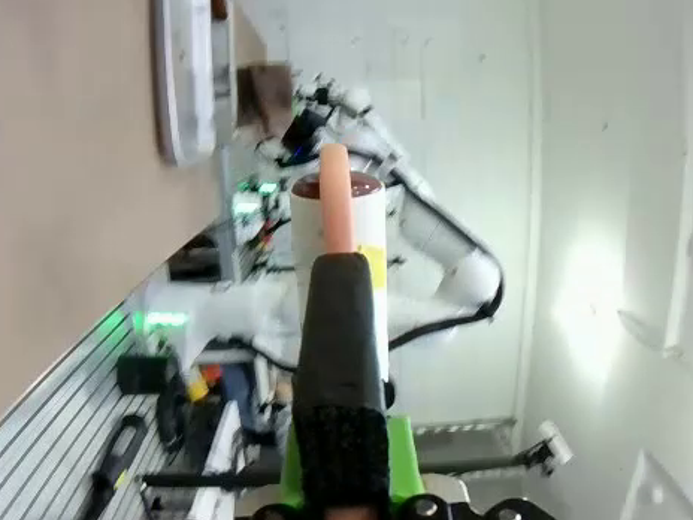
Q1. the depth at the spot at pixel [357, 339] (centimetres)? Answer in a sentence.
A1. Seen from the camera, the spot at pixel [357, 339] lies at a depth of 12.3 cm.

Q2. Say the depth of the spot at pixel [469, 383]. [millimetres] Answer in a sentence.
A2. The distance from the camera to the spot at pixel [469, 383] is 4578 mm.

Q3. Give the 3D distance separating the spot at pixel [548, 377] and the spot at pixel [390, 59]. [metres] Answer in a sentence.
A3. The direct distance between the spot at pixel [548, 377] and the spot at pixel [390, 59] works out to 2.761 m.

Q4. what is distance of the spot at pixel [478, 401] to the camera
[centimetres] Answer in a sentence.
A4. In camera coordinates, the spot at pixel [478, 401] has a depth of 461.7 cm.

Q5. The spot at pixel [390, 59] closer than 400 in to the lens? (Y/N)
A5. Y

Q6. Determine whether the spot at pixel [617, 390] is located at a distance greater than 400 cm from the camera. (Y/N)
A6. N

